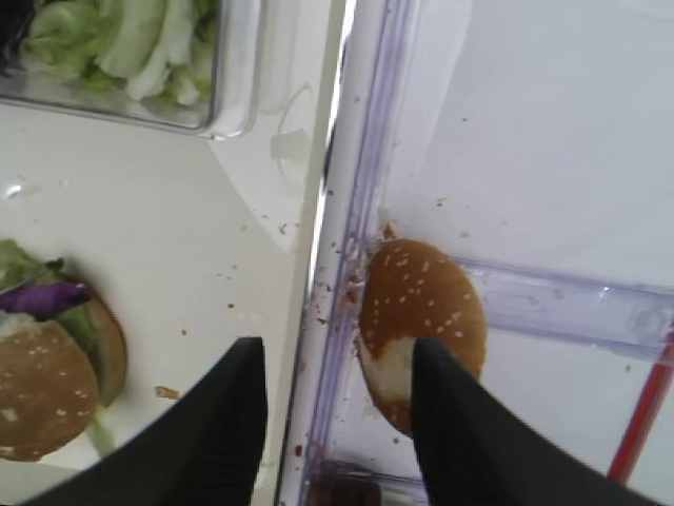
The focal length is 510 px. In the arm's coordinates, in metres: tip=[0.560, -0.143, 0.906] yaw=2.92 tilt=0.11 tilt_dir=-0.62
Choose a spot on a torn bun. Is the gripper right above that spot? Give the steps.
Torn bun: at (421, 326)
Where the gripper would land: (367, 214)
Gap right in the image ≈ 0.023 m
Gap up in the image ≈ -0.022 m
Image right, in the arm's axes = (cos(yaw), sin(yaw)) = (cos(2.92), sin(2.92)) = (-0.976, 0.220)
Image up, in the arm's axes = (-sin(yaw), cos(yaw)) = (-0.220, -0.976)
Move = gap right × image right + gap up × image up = 0.023 × (-0.976, 0.220) + (-0.022) × (-0.220, -0.976) = (-0.018, 0.027) m
Target = tip + move = (0.560, -0.143) + (-0.018, 0.027) = (0.542, -0.116) m
Distance to move = √((-0.018)² + 0.027²) = 0.032 m
Lined up (within 0.02 m)? 0.032 ≥ 0.02, so no
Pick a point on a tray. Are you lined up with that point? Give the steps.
Tray: at (210, 244)
Where the gripper would land: (367, 214)
Gap right in the image ≈ -0.077 m
Gap up in the image ≈ -0.017 m
Image right, in the arm's axes = (cos(yaw), sin(yaw)) = (cos(2.92), sin(2.92)) = (-0.976, 0.220)
Image up, in the arm's axes = (-sin(yaw), cos(yaw)) = (-0.220, -0.976)
Move = gap right × image right + gap up × image up = -0.077 × (-0.976, 0.220) + (-0.017) × (-0.220, -0.976) = (0.079, 0.000) m
Target = tip + move = (0.560, -0.143) + (0.079, 0.000) = (0.639, -0.143) m
Distance to move = √(0.079² + 0.000²) = 0.079 m
Lined up (within 0.02 m)? 0.079 ≥ 0.02, so no
